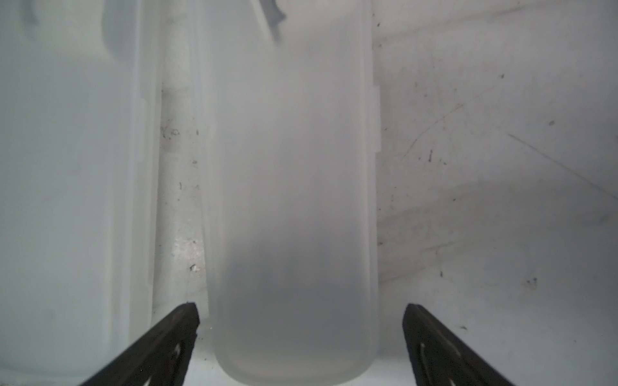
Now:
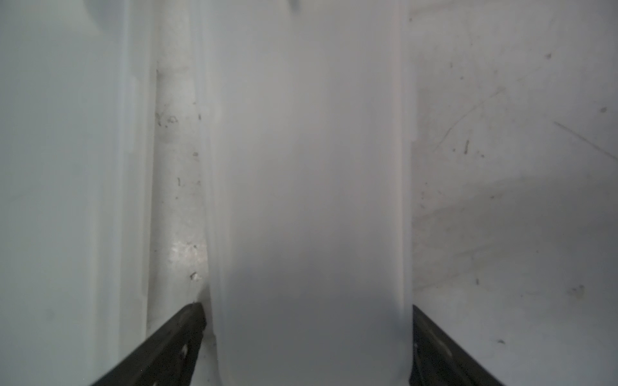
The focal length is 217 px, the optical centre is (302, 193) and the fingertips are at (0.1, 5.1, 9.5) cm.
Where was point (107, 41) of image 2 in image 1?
[120, 69]
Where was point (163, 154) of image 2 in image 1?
[167, 161]
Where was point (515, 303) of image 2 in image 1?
[475, 293]
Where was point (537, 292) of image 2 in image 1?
[495, 284]
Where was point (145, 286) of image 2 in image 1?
[151, 276]
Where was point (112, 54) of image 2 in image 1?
[125, 79]
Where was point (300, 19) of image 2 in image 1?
[283, 49]
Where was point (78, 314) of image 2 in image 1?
[94, 301]
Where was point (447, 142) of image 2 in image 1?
[413, 151]
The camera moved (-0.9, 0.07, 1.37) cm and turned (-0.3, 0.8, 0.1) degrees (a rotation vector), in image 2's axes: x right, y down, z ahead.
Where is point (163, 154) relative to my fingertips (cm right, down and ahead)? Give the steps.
In image 1: (167, 161)
Lens distortion: small
Corrected for the turn = (167, 161) rotated by (0.3, -0.8, -0.1) degrees = (163, 160)
Parallax in y = 160 − 154 = 6 px, too small to triangulate
Depth ≈ 9.0 cm
Right of the camera = (x − centre x) × depth / focal length = (163 − 302) × 9.0 / 217 = -5.8 cm
Down from the camera = (y − centre y) × depth / focal length = (154 − 193) × 9.0 / 217 = -1.6 cm
From the fingertips = (right, down, depth) − fingertips = (-5.8, -1.6, 9.0) − (0.1, 5.1, 9.5) = (-5.9, -6.7, -0.5) cm
Between the fingers? no
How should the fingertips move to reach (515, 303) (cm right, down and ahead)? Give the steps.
In image 1: (475, 293)
Lens distortion: small
Corrected for the turn = (475, 293) rotated by (0.3, -0.8, -0.1) degrees = (470, 290)
Parallax in x = 470 − 515 = -45 px
Pixels from centre = 470 − 302 = 168 px
Depth = (focal length × move right − pixels from centre × move ahead) / parallax = (217 × (-0.9) − 168 × 1.37) / (-45) = (-195.3 − 230.16) / (-45) = -425.46 / (-45) = 9.5 cm
Right of the camera ≈ 9.4 cm
Down from the camera ≈ 4.5 cm
From the fingertips = (right, down, depth) − fingertips = (9.4, 4.5, 9.5) − (0.1, 5.1, 9.5) = (9.3, -0.6, 0.0) cm
Between the fingers? no
